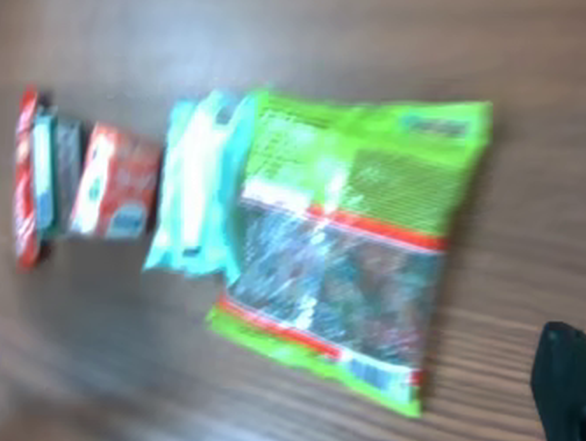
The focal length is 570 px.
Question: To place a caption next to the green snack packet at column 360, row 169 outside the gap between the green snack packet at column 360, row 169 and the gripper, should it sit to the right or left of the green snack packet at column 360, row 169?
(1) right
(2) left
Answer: 1

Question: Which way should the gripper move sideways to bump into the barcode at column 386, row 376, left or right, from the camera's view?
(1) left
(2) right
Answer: 2

